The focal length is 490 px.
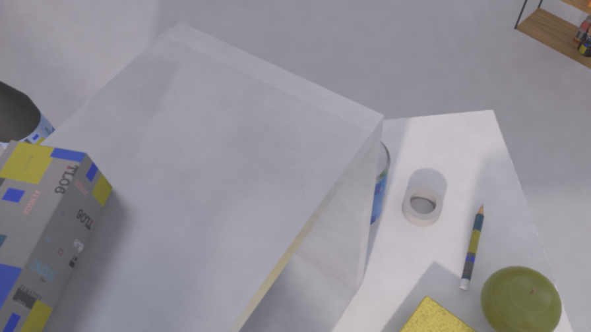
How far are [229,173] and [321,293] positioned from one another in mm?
306

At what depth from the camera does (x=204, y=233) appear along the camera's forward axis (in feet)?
0.894

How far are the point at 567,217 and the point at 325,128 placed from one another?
1578 millimetres

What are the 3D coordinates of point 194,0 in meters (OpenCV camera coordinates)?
(-0.479, -0.781, 2.325)

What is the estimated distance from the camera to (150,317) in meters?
0.249

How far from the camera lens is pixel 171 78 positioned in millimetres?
337

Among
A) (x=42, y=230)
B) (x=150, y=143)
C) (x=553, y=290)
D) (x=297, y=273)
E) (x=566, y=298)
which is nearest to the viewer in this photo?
(x=42, y=230)

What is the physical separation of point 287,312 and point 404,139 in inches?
11.34

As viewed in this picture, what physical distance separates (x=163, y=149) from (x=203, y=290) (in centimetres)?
9.7

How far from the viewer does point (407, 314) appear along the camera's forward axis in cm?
55.2

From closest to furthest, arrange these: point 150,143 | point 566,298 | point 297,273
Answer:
1. point 150,143
2. point 297,273
3. point 566,298

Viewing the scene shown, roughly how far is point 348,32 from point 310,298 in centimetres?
175.7

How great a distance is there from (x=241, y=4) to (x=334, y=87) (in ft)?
2.199

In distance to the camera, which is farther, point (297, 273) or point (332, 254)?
point (297, 273)

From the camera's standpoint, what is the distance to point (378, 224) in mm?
613

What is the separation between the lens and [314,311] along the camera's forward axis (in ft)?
1.790

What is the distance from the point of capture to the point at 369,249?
1.957ft

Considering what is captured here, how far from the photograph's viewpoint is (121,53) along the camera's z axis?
7.113 ft

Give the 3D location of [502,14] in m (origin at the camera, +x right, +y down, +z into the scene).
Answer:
(0.897, -0.659, 2.132)

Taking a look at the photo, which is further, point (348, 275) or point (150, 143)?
point (348, 275)

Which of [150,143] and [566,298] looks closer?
[150,143]

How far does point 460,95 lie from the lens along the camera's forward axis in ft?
6.266

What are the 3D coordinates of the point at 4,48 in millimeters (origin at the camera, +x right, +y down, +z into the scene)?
(-1324, -537, 2241)
